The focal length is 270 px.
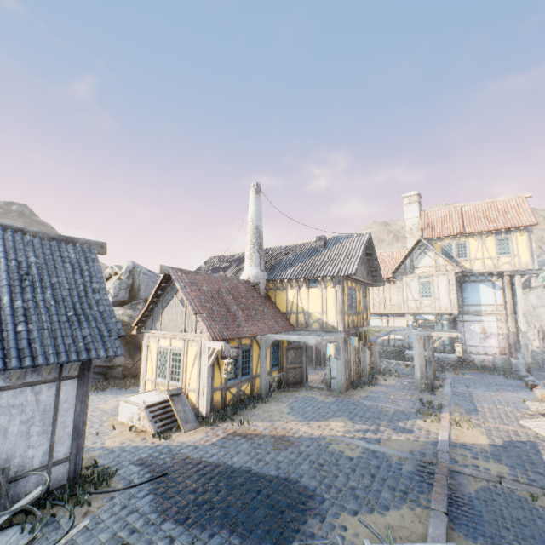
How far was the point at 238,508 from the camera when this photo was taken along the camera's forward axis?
5582 millimetres

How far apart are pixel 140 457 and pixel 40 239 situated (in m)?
6.48

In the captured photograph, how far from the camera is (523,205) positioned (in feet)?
65.7

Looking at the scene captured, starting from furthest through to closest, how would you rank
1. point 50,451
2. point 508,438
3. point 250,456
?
1. point 508,438
2. point 250,456
3. point 50,451

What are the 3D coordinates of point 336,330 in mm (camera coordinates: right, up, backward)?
(3334, -3025, -14133)

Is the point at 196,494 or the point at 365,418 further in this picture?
the point at 365,418

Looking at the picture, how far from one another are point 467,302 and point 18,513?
25.1 m

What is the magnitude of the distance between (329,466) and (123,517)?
476 cm

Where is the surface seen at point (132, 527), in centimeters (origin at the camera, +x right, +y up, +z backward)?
(-261, -476, -508)

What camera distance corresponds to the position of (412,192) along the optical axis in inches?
972

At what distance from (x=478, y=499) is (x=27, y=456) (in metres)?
9.65

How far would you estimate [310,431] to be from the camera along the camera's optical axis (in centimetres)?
921

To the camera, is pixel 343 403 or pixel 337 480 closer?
pixel 337 480

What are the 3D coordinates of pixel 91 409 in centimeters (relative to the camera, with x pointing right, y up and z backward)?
(-742, -560, -1117)

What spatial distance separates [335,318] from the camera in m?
14.3

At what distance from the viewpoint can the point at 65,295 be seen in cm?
663

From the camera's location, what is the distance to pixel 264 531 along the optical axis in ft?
16.4

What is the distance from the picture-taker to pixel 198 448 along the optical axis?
8.04m

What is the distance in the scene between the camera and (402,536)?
4.93 meters

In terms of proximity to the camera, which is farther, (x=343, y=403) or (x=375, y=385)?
(x=375, y=385)

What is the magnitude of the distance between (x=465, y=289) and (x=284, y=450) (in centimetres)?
1971

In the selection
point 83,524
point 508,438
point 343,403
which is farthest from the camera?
point 343,403

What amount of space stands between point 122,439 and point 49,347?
4.80 metres
